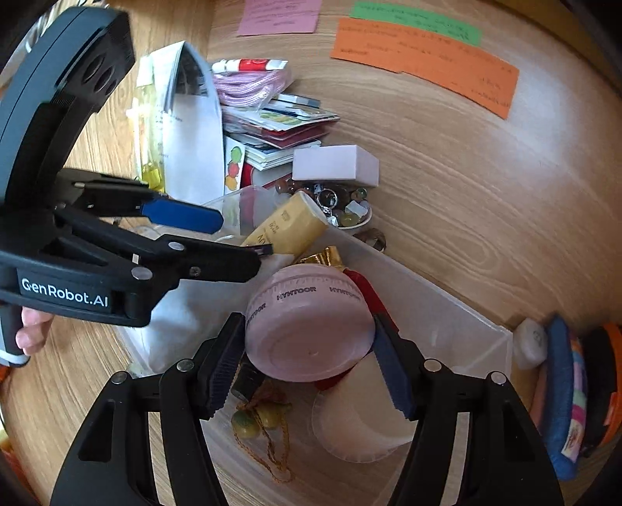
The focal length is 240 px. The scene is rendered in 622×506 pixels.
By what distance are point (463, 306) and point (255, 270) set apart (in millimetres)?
140

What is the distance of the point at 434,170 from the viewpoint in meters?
0.220

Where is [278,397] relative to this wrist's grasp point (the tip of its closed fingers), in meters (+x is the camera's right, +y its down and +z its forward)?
(-0.021, 0.057, 0.014)

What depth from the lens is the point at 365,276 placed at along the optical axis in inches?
7.06

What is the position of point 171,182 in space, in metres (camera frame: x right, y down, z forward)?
(-0.197, -0.112, 0.298)

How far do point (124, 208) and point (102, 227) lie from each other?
0.064 m

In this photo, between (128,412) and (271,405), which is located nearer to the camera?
(128,412)

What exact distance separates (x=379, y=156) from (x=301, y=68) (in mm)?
157

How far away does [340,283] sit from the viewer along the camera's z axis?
3.84 inches

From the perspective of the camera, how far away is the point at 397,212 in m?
0.269

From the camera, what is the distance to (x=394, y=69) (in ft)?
0.601

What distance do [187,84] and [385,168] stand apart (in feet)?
0.799

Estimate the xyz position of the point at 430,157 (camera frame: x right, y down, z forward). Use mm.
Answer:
(132, -109, 216)

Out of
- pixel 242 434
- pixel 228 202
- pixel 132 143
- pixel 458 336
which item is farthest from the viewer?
pixel 132 143

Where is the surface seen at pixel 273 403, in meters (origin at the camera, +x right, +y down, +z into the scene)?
(-0.022, 0.094, 0.136)

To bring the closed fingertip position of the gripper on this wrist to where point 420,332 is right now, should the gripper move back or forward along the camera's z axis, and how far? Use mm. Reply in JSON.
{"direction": "forward", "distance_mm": 43}

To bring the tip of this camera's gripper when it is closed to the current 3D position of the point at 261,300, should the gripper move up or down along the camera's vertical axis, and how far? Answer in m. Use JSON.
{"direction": "up", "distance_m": 0.020}

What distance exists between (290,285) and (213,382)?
0.154ft

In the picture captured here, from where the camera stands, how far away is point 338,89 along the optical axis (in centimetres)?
23.2

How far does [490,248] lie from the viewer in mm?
216

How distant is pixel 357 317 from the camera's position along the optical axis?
0.093 meters

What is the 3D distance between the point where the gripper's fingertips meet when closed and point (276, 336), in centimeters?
4.3

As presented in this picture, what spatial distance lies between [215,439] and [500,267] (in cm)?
32.3

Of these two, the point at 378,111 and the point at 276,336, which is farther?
the point at 378,111

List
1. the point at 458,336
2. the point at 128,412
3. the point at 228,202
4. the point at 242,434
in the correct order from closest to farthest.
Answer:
the point at 128,412 → the point at 242,434 → the point at 458,336 → the point at 228,202

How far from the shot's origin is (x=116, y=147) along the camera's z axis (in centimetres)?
26.6

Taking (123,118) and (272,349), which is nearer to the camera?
(272,349)
